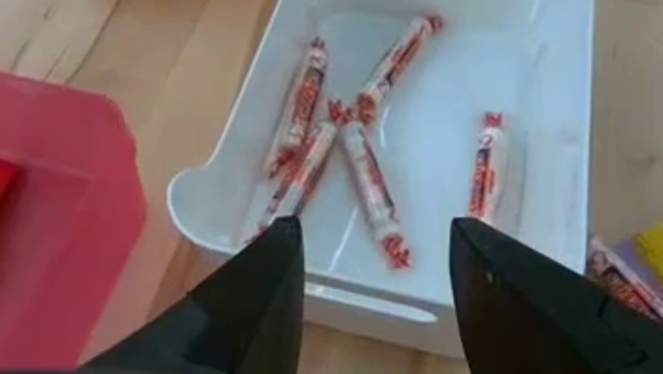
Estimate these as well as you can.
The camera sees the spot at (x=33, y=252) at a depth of 286 millimeters.
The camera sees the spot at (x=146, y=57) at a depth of 341 millimeters.
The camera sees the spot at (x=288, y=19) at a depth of 293 millimeters.
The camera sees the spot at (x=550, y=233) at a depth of 225 millimeters.
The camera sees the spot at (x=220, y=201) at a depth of 252 millimeters.
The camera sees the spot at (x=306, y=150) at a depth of 293 millimeters.
